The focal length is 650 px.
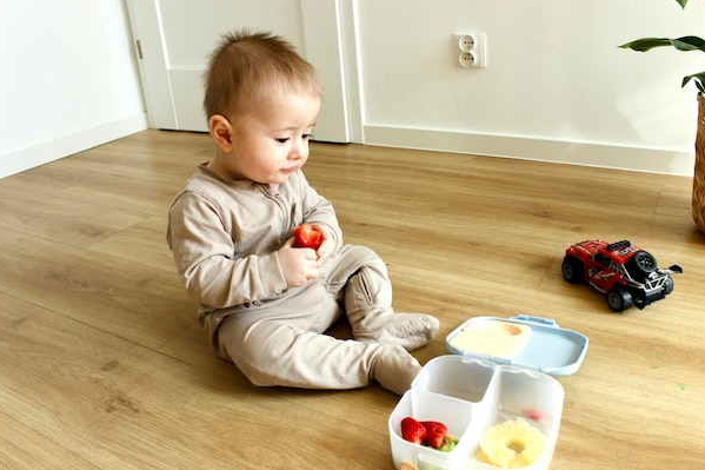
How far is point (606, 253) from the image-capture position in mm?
1193

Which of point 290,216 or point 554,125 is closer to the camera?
point 290,216

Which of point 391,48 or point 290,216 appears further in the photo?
point 391,48

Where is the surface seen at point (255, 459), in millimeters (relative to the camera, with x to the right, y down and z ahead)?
(-136, 316, 908)

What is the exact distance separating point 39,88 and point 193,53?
0.56 m

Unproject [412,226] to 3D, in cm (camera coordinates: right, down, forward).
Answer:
(15, -2, 160)

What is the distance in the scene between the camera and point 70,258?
5.21 feet

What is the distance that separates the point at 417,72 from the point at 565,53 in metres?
0.46

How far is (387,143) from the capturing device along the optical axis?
2.19 meters

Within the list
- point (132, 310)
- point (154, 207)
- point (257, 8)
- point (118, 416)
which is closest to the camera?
point (118, 416)

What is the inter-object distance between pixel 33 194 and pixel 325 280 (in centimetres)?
131

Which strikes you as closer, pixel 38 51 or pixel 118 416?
pixel 118 416

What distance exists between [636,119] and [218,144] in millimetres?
1227

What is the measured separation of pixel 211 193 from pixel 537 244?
0.77 metres

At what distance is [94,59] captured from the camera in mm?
2474

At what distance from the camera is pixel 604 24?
5.57 ft

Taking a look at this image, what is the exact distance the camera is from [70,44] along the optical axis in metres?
2.36

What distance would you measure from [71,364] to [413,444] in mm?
685

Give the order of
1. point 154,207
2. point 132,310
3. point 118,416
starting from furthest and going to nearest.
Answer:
point 154,207
point 132,310
point 118,416

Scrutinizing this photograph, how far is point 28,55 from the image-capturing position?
7.34ft

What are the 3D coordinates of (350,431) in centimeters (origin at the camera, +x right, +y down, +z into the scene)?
(0, 29, 94)

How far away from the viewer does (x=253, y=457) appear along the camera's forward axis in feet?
2.99

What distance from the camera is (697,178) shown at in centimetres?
140
